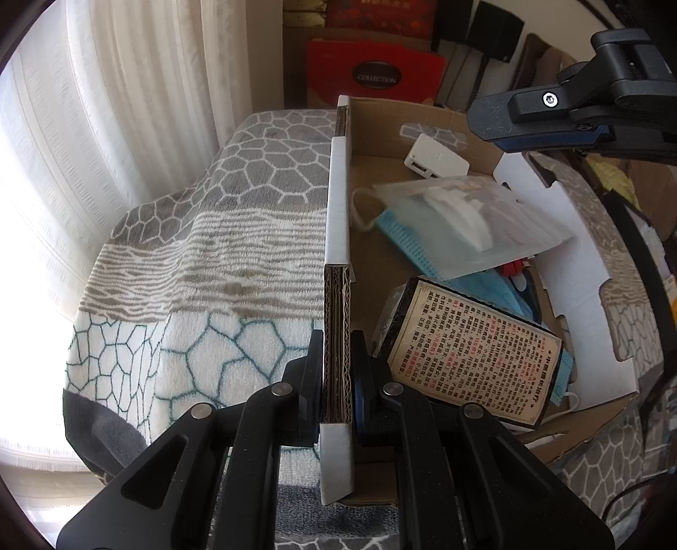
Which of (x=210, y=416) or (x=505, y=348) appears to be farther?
(x=505, y=348)

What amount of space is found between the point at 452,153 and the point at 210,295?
0.747 feet

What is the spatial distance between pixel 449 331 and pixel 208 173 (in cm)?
33.6

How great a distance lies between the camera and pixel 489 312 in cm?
11.1

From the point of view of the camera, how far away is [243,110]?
28.3cm

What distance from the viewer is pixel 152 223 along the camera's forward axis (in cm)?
24.9

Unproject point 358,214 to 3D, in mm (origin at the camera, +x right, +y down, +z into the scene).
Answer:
(16, -43, 186)

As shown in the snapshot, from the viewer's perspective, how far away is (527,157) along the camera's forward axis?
0.177m

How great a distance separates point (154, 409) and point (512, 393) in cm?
19.4

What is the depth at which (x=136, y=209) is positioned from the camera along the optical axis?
0.253 meters

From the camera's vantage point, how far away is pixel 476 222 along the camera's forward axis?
0.145m

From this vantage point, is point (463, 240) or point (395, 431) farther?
point (463, 240)

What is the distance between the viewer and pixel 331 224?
103 millimetres

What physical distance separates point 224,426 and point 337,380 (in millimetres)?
40

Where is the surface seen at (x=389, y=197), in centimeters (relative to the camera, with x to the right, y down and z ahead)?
(3.6, -5.2, 16.9)

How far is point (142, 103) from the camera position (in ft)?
0.653

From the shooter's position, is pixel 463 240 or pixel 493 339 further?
pixel 463 240

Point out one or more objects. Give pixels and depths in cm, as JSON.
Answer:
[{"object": "blanket", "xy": [212, 254], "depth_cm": 17.1}, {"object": "open cardboard box", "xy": [339, 203], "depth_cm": 10.9}, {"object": "white charger", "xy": [436, 159], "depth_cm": 19.9}]
